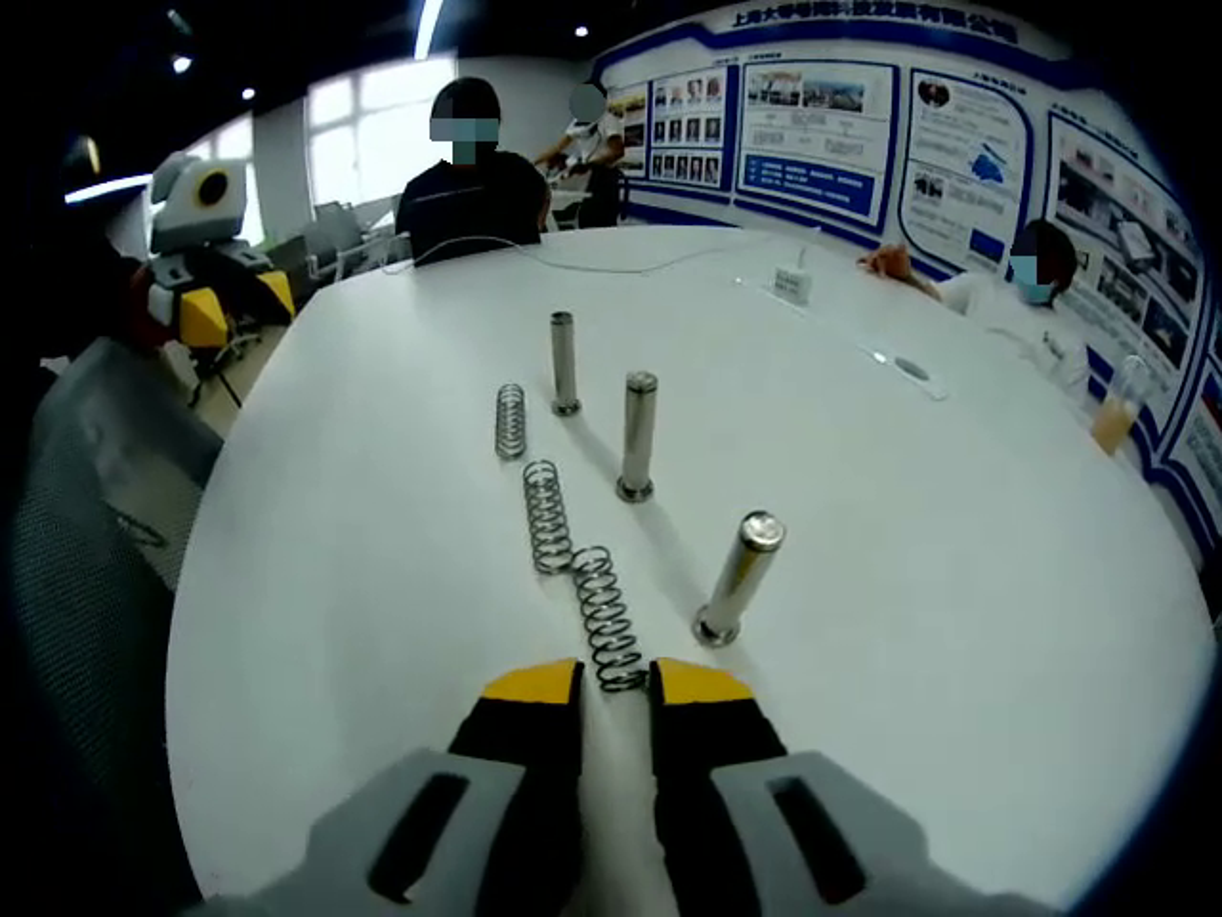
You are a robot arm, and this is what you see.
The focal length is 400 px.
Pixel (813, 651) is 0.0 cm above the table.
